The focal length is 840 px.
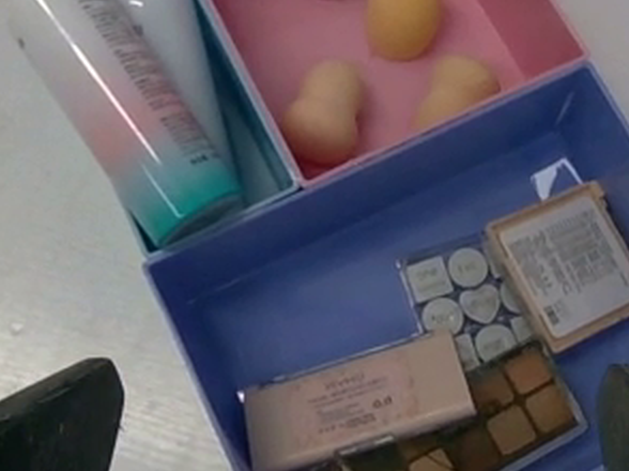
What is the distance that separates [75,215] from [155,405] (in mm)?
110

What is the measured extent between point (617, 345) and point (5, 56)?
36.5 centimetres

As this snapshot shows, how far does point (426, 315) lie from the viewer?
0.407m

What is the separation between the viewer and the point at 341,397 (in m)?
0.384

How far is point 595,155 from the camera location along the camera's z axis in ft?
1.351

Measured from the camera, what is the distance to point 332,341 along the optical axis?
0.419 m

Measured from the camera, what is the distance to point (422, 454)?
0.387m

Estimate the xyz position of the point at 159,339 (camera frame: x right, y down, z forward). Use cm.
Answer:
(-7.7, 5.3, 42.9)

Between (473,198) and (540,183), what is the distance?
0.037m

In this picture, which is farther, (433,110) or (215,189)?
(433,110)

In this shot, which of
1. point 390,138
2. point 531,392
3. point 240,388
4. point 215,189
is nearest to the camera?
point 215,189

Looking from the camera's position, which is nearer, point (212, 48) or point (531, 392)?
point (531, 392)

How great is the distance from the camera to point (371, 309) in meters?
0.423

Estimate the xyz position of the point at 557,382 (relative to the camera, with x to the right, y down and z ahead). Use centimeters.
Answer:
(11.3, 6.8, 38.1)

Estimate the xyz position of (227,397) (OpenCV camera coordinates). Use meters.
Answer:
(-0.041, 0.077, 0.402)

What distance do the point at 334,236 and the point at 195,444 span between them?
0.408 ft

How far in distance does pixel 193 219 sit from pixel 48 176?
14.2cm

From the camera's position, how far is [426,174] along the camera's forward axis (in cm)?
42.0

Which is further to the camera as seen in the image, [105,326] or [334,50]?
[334,50]

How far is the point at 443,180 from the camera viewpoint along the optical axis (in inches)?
17.29

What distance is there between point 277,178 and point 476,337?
0.123m

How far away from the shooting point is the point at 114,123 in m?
0.353

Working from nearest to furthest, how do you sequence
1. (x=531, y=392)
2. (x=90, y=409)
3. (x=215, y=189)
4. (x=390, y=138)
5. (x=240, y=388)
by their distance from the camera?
(x=90, y=409), (x=215, y=189), (x=531, y=392), (x=240, y=388), (x=390, y=138)
